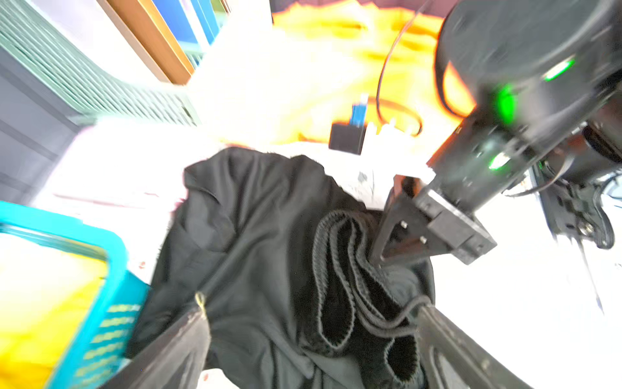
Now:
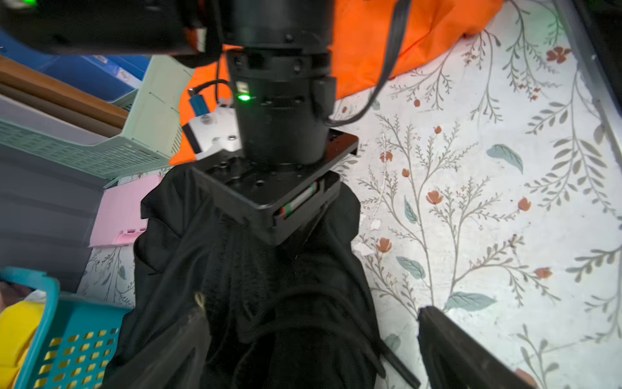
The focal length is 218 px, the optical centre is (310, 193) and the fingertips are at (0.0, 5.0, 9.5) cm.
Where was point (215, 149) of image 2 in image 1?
[369, 157]
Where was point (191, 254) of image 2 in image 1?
[255, 241]
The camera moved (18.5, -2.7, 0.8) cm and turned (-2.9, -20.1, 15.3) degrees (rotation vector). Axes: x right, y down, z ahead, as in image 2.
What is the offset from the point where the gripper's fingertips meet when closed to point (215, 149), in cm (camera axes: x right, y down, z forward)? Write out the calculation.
In image 1: (369, 157)
Lens distortion: small
With the camera's turn undone = (369, 157) rotated by (2.9, 20.1, -15.3) degrees = (448, 110)
Parallax in x = 448 − 215 = 233 px
Pixels from centre = 448 − 310 = 138 px
Depth = (focal length × move right − pixels from centre × move ahead) ÷ parallax = (218 × 18.5 − 138 × 0.8) ÷ 233 = (4033 − 110.4) ÷ 233 = 3922.6 ÷ 233 = 16.8 cm
Right of the camera ≈ -7.3 cm
Down from the camera ≈ -3.2 cm
From the fingertips = (right, down, depth) − fingertips = (-7.3, -3.2, 16.8) − (0.0, 5.0, 9.5) = (-7.3, -8.2, 7.3) cm
If I closed now, would that point be between the fingertips? no
